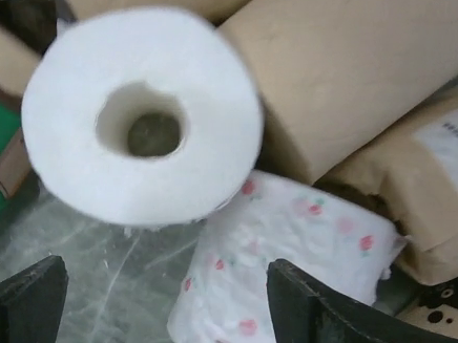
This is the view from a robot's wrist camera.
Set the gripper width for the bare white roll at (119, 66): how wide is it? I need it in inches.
4.4 inches
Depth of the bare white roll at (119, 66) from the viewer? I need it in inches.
7.5 inches
